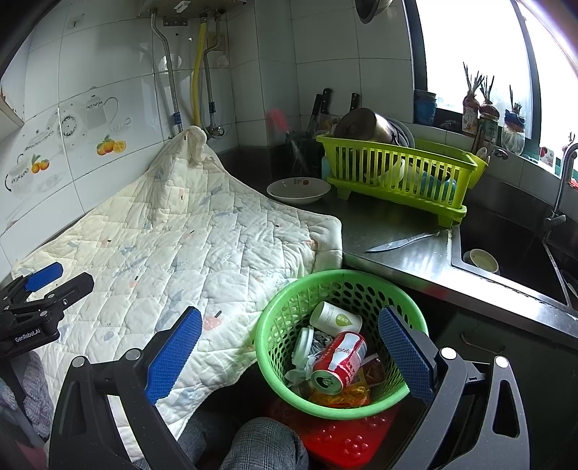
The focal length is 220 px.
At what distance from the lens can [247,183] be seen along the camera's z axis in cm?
77.8

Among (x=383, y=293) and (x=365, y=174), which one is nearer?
(x=383, y=293)

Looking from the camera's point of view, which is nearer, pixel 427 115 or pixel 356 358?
pixel 356 358

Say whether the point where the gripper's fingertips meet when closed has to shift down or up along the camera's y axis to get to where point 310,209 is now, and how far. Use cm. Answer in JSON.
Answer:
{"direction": "up", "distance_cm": 13.1}

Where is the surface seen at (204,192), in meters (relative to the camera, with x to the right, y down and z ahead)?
(-0.251, -0.162, 0.620)

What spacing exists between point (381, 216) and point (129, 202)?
2.321 ft

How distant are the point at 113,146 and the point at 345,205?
2.307 feet

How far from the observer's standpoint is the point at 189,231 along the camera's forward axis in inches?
20.18

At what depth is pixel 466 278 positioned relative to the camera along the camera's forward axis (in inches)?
12.46

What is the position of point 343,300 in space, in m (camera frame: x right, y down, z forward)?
(0.113, 0.110, 0.435)

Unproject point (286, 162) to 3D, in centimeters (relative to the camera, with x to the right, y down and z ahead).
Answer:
(-0.9, -32.3, 81.4)

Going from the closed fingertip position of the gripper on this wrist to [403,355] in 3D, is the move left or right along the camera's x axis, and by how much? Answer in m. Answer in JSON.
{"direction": "right", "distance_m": 0.049}

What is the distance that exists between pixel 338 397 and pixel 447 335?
0.845ft

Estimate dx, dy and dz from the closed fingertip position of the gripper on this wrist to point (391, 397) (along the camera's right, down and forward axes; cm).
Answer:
(12.8, 15.3, 7.9)

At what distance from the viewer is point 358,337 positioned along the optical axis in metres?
0.35

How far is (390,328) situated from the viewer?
9.5cm

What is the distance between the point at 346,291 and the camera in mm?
422

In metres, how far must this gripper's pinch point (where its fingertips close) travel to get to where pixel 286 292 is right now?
0.26

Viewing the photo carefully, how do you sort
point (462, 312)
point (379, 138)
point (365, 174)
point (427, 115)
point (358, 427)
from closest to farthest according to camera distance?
1. point (462, 312)
2. point (358, 427)
3. point (379, 138)
4. point (365, 174)
5. point (427, 115)

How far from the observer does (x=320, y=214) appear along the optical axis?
0.49 metres

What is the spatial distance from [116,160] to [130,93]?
8.56 inches

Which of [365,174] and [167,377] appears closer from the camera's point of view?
[167,377]

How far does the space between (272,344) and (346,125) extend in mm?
564

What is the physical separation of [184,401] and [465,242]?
2.980 ft

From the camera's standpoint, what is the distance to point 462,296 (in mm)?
296

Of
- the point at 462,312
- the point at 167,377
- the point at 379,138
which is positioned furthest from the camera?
the point at 379,138

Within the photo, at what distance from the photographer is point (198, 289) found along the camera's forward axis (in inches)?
13.56
